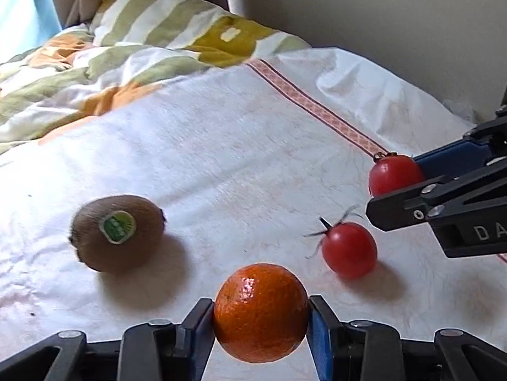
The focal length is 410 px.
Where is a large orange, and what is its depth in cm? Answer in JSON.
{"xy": [260, 313], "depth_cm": 12.9}
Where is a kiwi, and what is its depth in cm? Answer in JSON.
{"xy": [116, 233], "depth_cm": 23.9}
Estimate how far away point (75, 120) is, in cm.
76.8
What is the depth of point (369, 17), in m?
0.904
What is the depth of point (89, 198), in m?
0.317
